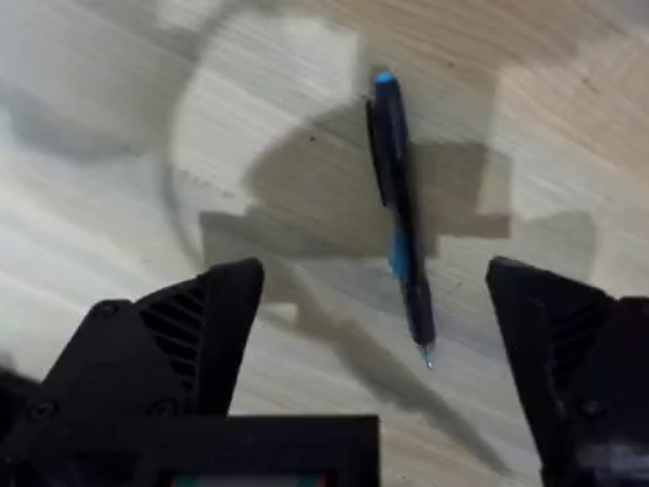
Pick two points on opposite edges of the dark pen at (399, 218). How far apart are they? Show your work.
True size ≈ 13.1 cm
Edge pixels: (379, 72), (418, 345)
Size in pixels = √((418 - 379)² + (345 - 72)²) = 276 px
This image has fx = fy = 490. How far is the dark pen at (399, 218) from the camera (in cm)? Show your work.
Depth = focal length · true size / size in pixels = 490 · 13.1 / 276 = 23.3 cm
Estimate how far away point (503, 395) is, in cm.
26.9
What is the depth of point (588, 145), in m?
0.214
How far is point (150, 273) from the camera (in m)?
0.244
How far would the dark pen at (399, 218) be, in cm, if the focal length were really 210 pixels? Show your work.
Depth = focal length · true size / size in pixels = 210 · 13.1 / 276 = 10.0 cm
